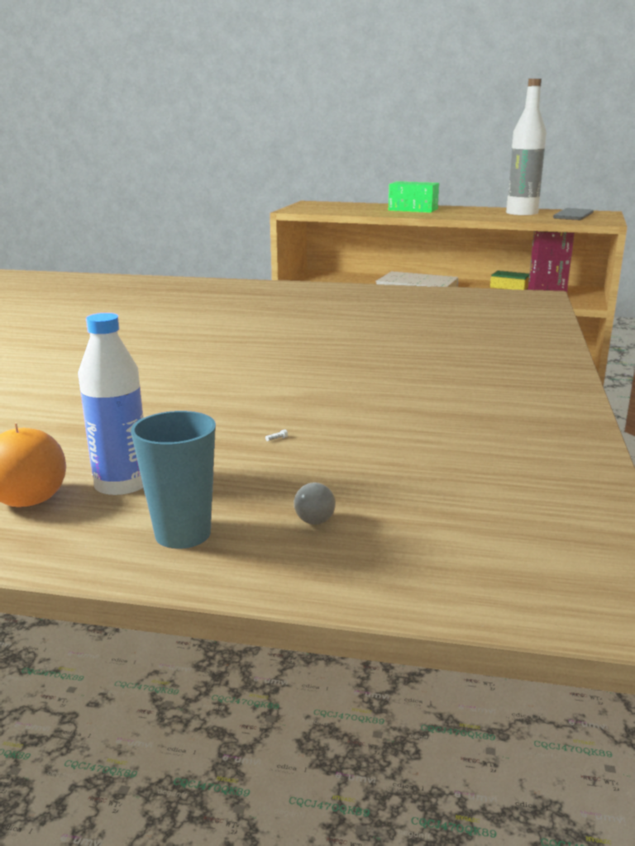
[request] From where the camera stands, is the ball at (x=314, y=503) or the point at (x=72, y=185) closer?
[reply] The ball at (x=314, y=503)
[request] In the actual world, the bottle at (x=111, y=406) is how far from the cup at (x=177, y=474)? Roughly is fine.
[reply] 0.14 meters
[request] Quick one: depth of the cup at (x=177, y=474)? Roughly is fine.
[reply] 0.66 meters
[request] How far is the bottle at (x=111, y=406) from me, looking through this camera? Roughly is fine.
[reply] 0.76 meters
